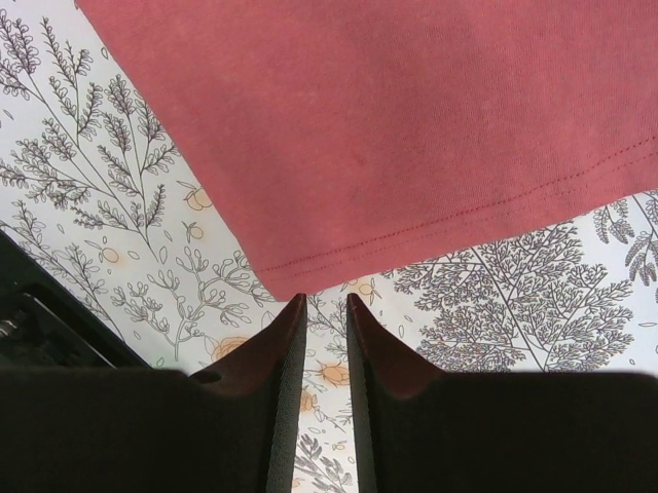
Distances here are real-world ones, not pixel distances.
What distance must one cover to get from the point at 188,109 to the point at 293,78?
47 mm

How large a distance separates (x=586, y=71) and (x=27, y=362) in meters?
0.349

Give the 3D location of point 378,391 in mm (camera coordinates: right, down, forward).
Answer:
(8, 22, 63)

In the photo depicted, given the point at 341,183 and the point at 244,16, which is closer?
the point at 244,16

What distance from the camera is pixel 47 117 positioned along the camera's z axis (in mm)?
177

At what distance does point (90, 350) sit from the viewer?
0.837ft

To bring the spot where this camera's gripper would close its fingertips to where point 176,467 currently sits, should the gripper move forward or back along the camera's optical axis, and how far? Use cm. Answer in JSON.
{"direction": "back", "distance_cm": 11.4}

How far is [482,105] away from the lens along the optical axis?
0.150m

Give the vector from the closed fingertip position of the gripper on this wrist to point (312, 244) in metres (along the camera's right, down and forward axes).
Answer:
(-0.007, -0.022, 0.042)

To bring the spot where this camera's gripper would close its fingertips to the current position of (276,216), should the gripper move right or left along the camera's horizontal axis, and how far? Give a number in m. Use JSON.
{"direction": "left", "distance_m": 0.023}

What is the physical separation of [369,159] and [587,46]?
84 millimetres

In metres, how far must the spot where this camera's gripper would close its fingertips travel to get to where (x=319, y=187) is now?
0.055

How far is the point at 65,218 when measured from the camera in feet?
0.674

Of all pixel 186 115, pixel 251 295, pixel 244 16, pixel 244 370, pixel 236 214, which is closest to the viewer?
pixel 244 370

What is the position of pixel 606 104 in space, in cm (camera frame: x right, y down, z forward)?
(10.0, -5.3, 14.4)

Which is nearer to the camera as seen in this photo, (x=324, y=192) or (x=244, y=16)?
(x=244, y=16)

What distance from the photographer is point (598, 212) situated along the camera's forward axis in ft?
0.545

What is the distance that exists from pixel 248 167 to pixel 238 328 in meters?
0.098

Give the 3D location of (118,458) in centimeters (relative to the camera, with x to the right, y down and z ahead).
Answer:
(-1.6, 1.6, 3.0)

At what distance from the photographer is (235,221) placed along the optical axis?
0.191m

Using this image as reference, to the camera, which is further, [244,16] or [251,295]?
[251,295]

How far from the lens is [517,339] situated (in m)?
0.207

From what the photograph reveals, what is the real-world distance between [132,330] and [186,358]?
37 mm

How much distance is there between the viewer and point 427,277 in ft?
0.639

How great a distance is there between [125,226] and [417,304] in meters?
0.153

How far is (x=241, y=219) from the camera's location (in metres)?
0.190

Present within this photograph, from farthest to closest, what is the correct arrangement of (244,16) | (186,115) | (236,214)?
(236,214)
(186,115)
(244,16)
